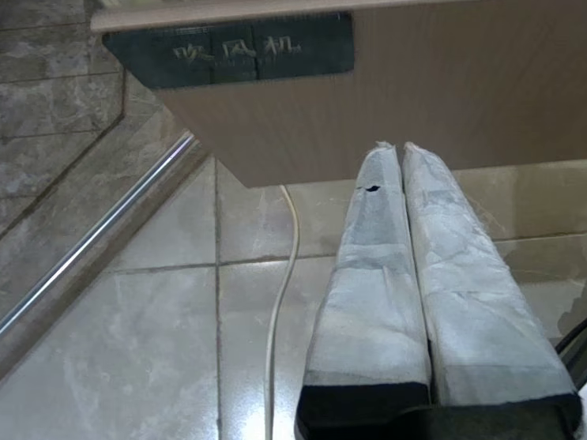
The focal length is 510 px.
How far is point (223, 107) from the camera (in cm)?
26.6
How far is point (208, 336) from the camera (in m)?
0.597
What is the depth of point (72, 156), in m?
0.636
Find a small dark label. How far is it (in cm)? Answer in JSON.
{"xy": [275, 48], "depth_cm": 21.5}
